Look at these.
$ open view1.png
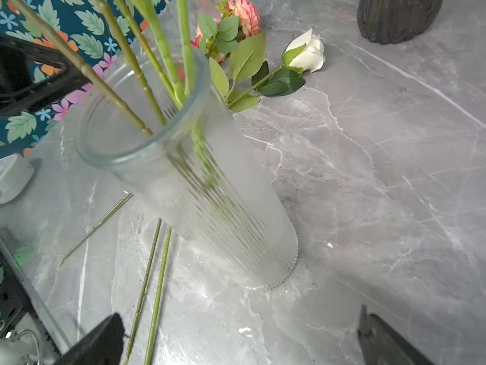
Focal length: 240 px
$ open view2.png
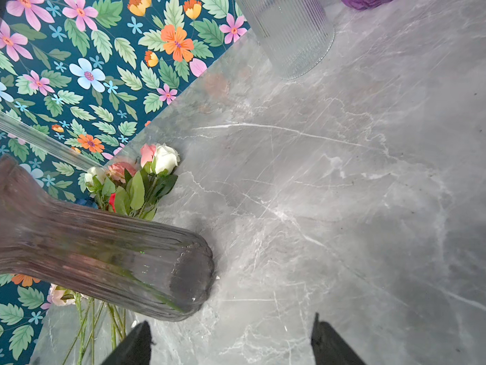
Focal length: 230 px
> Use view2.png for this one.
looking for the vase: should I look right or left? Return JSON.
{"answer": "left"}
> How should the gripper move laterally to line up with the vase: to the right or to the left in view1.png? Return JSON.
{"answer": "right"}
